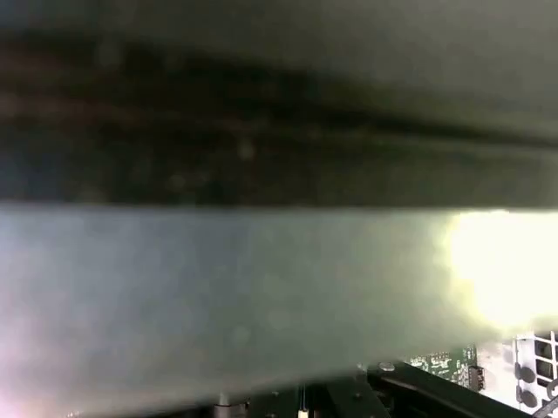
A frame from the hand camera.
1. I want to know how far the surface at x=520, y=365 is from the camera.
It's roughly 249mm from the lens.
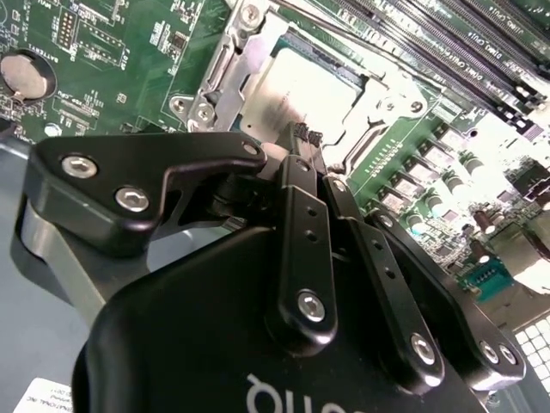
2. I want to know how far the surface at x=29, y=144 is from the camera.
It's roughly 182mm from the lens.
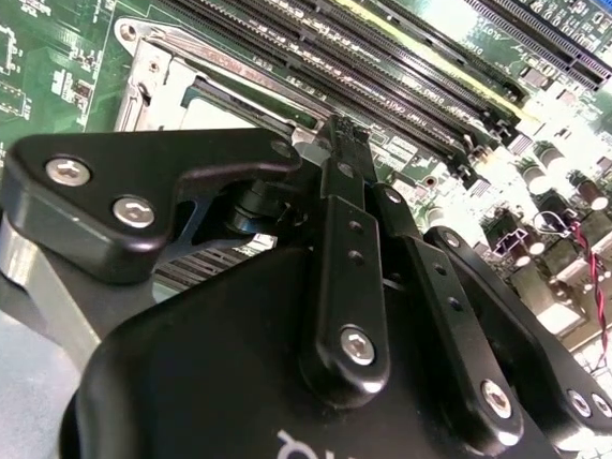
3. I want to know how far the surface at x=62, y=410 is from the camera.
It's roughly 169mm from the lens.
